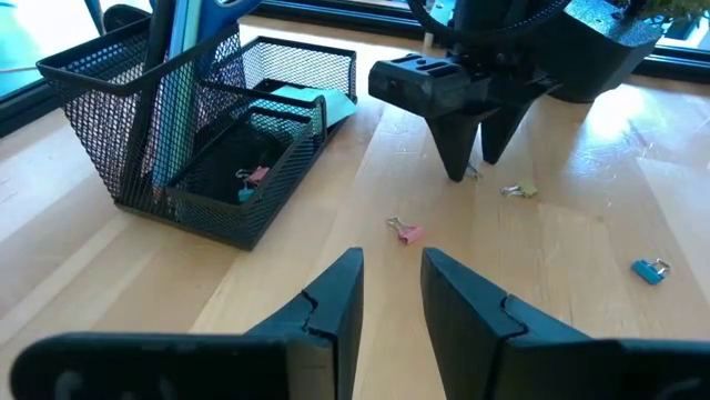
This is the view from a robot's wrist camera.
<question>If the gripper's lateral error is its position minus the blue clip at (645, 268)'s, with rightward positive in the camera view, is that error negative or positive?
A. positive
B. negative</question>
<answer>B. negative</answer>
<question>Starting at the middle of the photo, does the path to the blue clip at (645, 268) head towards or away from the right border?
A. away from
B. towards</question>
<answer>B. towards</answer>
